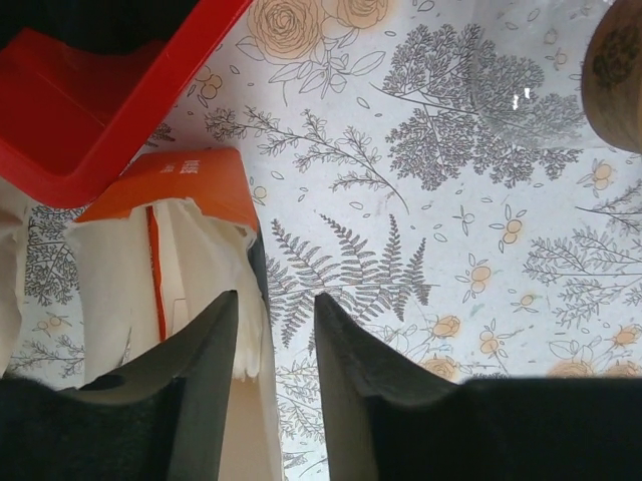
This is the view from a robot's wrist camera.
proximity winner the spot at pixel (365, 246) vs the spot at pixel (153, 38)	spot at pixel (153, 38)
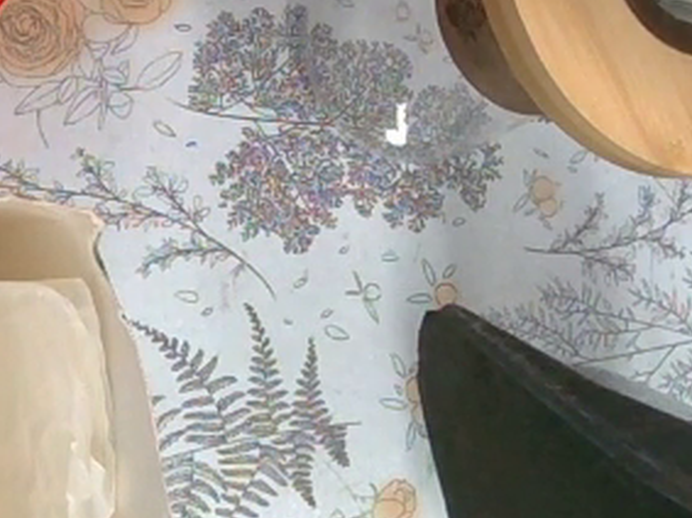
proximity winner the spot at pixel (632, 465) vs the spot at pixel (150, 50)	spot at pixel (632, 465)
